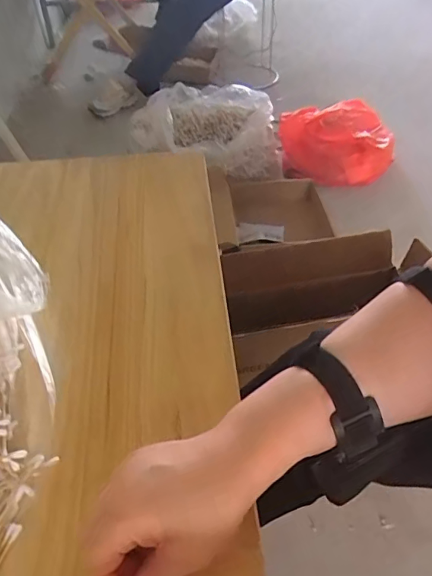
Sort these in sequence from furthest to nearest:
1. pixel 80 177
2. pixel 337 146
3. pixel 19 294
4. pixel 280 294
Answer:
pixel 337 146 → pixel 280 294 → pixel 80 177 → pixel 19 294

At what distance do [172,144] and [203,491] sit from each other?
1308mm

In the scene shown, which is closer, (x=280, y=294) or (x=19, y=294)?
(x=19, y=294)

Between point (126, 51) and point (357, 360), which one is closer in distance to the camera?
point (357, 360)

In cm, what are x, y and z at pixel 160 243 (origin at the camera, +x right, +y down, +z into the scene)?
(-7.2, -5.8, 62.1)

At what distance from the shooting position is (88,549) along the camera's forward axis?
0.286 metres

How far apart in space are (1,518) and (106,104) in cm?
178.5

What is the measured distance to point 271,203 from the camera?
4.709 feet

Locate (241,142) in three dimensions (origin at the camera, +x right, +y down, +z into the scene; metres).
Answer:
(0.079, -0.454, 1.475)

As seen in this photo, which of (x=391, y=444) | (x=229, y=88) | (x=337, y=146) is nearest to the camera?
(x=391, y=444)

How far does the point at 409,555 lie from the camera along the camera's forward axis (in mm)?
767

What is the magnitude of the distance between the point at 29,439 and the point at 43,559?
93 mm

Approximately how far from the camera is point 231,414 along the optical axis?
0.331m

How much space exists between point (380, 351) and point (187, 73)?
1853 mm

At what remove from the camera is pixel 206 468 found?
30.1cm

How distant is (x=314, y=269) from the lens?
31.40 inches

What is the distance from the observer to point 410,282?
360 mm

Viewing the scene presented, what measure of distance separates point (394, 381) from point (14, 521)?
292mm

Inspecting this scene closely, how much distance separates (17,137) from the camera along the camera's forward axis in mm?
1599

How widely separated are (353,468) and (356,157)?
1.258 m

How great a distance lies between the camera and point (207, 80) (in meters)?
2.073

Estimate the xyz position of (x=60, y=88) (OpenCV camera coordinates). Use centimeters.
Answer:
(-71.1, -91.5, 215.9)
